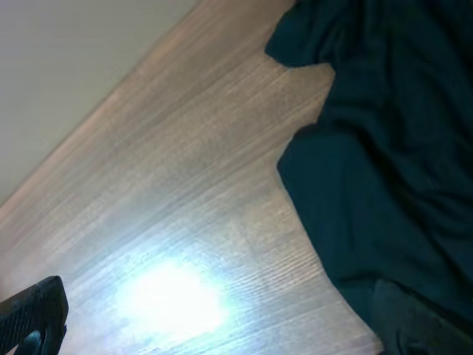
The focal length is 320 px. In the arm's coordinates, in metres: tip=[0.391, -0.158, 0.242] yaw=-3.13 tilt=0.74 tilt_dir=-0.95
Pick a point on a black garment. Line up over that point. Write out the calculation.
Black garment: pixel (412, 172)
Spot straight below the gripper: (341, 249)
Gap right in the image ≈ 0.063 m
Gap up in the image ≈ 0.067 m
Image right, in the arm's axes = (cos(yaw), sin(yaw)) = (cos(-3.13), sin(-3.13)) = (-1.000, -0.012)
Image up, in the arm's axes = (-sin(yaw), cos(yaw)) = (0.012, -1.000)
Move = gap right × image right + gap up × image up = 0.063 × (-1.000, -0.012) + 0.067 × (0.012, -1.000) = (-0.062, -0.068) m
New position = tip + move = (0.391, -0.158) + (-0.062, -0.068) = (0.329, -0.226) m
Length of the move = √((-0.062)² + (-0.068)²) = 0.092 m
Lined up to begin with (within 0.02 m)? 0.092 ≥ 0.02, so no
